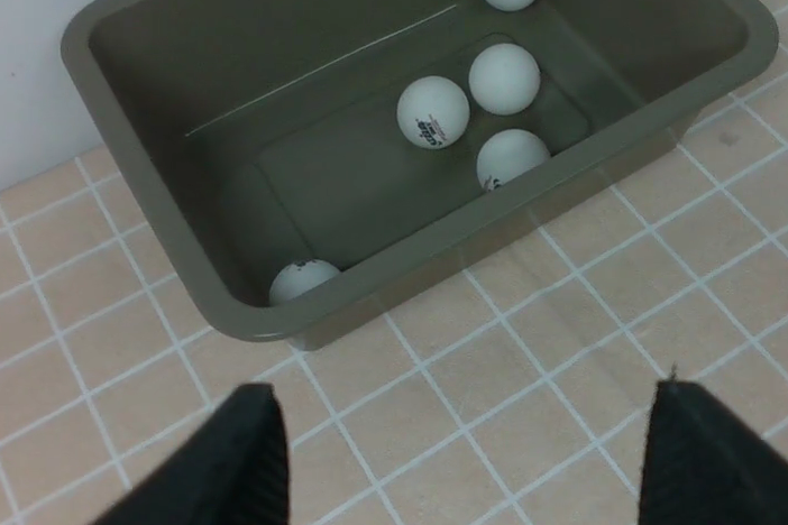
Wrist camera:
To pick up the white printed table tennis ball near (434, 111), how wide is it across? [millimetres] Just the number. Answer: 39
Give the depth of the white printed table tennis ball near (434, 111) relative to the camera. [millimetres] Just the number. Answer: 545
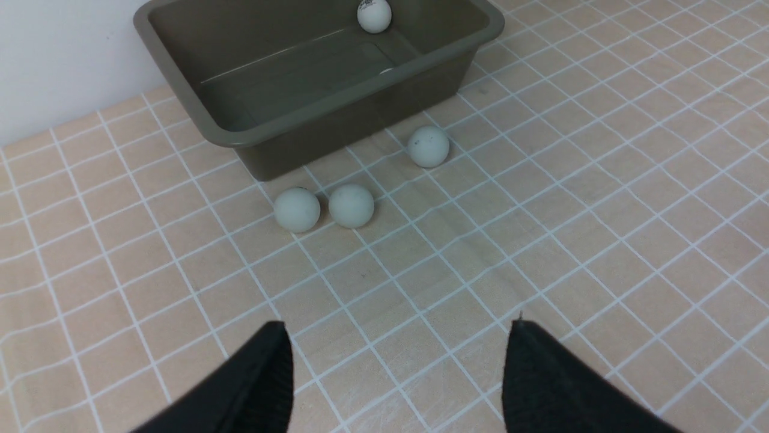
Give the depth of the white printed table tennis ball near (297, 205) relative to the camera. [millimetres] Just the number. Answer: 456
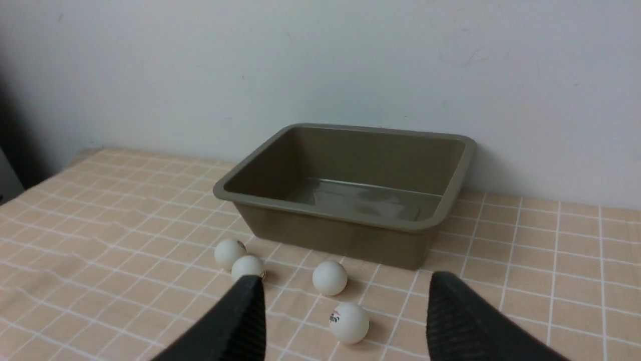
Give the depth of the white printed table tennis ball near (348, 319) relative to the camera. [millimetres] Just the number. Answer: 445
